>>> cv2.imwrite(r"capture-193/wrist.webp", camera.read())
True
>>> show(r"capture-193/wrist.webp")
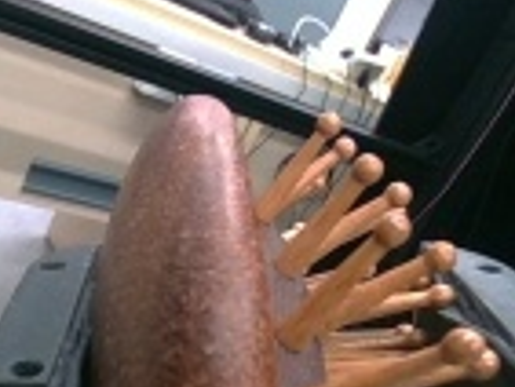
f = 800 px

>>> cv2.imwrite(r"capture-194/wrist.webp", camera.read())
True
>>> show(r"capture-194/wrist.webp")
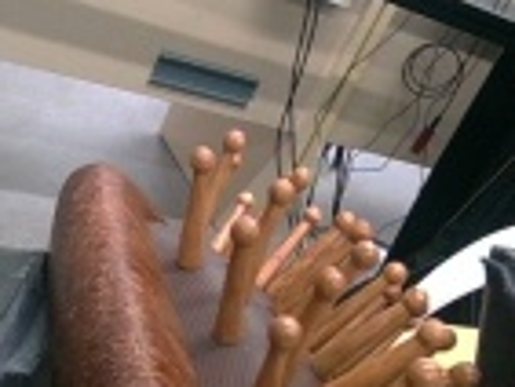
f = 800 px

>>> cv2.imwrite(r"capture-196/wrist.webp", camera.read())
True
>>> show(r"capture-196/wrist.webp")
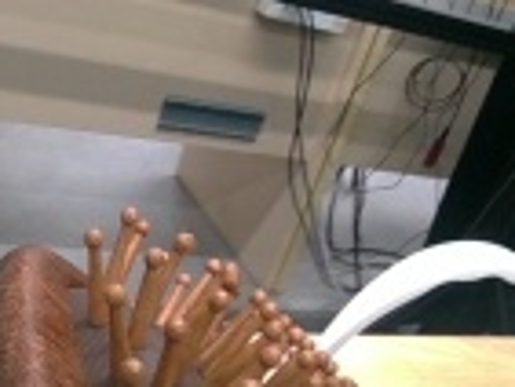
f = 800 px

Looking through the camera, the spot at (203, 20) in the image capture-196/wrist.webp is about 1.38 m away.
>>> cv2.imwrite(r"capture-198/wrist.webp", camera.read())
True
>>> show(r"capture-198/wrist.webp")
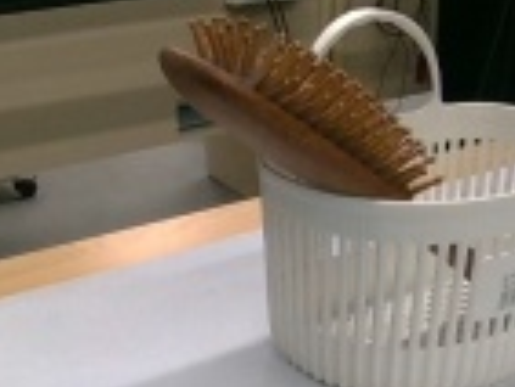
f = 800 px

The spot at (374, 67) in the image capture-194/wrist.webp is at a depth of 1.57 m.
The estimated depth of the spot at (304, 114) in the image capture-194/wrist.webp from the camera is 1.58 m.
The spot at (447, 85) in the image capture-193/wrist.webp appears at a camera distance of 1.33 m.
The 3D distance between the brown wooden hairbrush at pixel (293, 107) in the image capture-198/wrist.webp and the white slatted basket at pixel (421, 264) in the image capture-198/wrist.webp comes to 0.09 m.
